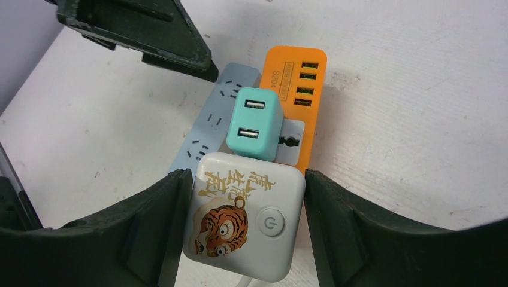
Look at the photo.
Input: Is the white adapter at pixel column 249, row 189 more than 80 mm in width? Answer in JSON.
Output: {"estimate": false}
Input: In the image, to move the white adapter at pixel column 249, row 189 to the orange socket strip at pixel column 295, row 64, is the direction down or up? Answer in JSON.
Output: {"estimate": "up"}
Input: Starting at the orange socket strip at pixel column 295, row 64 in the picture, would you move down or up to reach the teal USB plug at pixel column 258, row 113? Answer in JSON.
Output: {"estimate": "down"}
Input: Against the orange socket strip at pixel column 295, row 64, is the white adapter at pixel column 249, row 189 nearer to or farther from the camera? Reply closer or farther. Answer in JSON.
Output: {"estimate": "closer"}
